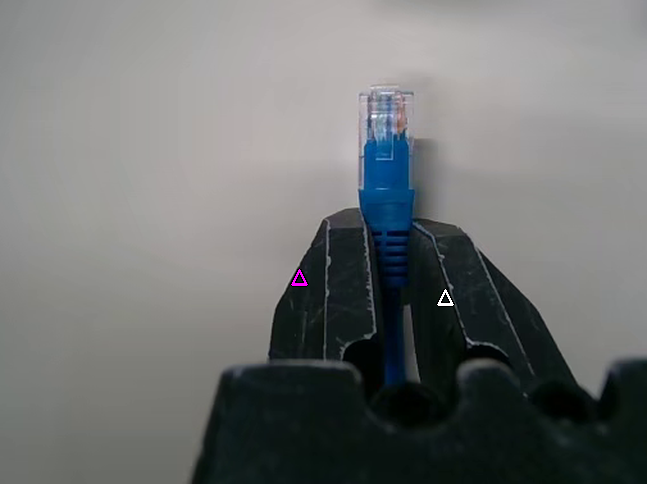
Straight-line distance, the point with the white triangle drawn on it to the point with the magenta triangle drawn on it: 0.028 m.
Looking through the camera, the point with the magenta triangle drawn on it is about 0.087 m away.
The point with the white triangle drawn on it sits 0.069 m from the camera.
